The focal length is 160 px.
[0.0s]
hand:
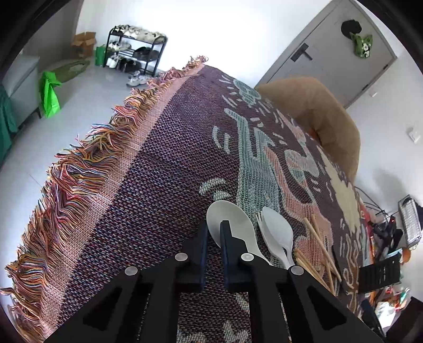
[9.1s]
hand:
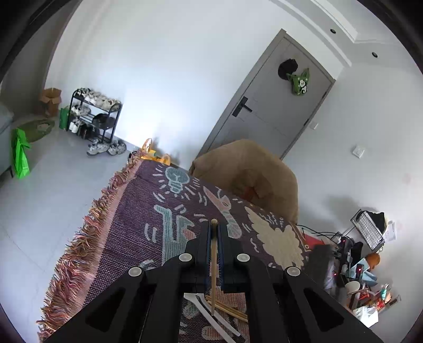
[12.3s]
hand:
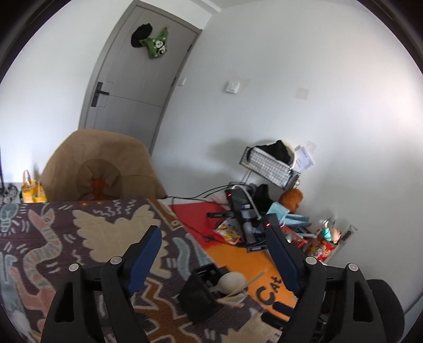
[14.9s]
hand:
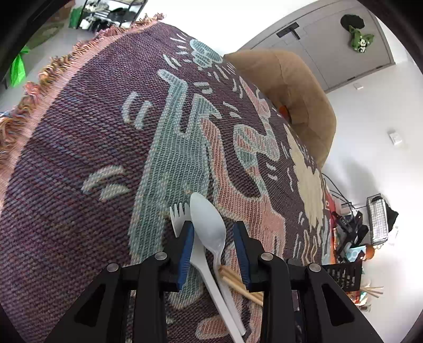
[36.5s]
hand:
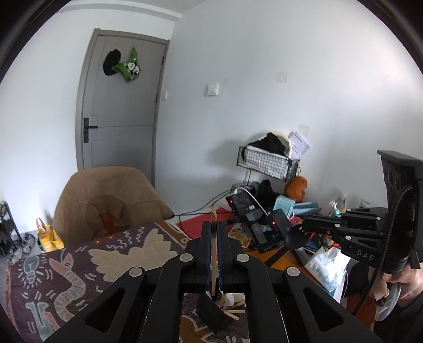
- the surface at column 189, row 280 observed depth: 6.9 centimeters
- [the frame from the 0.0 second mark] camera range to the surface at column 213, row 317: 9.0 centimeters
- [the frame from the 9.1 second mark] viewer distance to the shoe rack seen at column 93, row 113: 128.1 centimeters
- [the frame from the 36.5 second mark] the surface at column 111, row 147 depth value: 129.5 centimeters
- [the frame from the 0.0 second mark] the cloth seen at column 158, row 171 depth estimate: 12.5 centimeters
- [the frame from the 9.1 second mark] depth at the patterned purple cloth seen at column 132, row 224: 25.9 centimeters
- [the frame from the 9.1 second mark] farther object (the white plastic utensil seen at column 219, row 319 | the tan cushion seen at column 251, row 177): The tan cushion
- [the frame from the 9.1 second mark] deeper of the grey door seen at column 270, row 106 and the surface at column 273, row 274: The grey door seen at column 270, row 106
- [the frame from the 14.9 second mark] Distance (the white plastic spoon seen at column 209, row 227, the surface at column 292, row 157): 27.3 centimeters
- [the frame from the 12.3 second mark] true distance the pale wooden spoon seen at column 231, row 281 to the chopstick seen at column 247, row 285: 2.5 centimeters
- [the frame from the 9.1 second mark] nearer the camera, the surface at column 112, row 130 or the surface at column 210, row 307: The surface at column 210, row 307
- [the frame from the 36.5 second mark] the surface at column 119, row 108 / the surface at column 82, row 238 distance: 121.0 centimeters
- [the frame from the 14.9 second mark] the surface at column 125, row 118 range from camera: 10.7 centimeters
